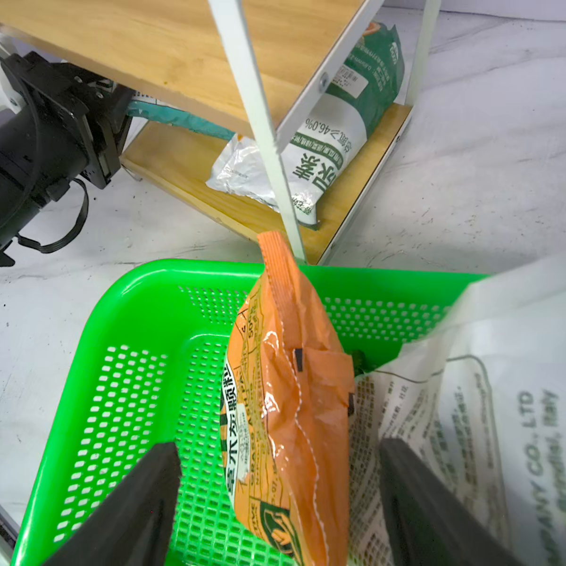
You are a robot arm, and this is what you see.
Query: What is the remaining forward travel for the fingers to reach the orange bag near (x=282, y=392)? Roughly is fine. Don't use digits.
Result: Four centimetres.
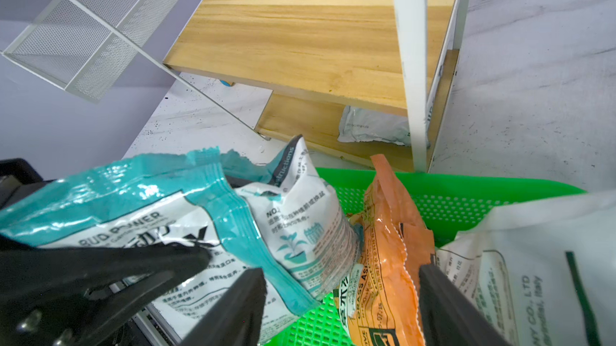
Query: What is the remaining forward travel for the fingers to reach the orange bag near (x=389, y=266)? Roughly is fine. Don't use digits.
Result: Six centimetres.
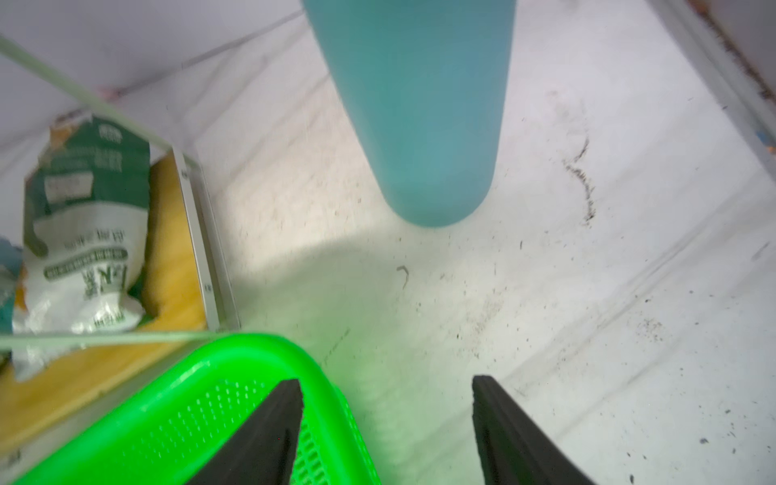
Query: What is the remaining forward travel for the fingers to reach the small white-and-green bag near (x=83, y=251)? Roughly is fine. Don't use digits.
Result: Fourteen centimetres.
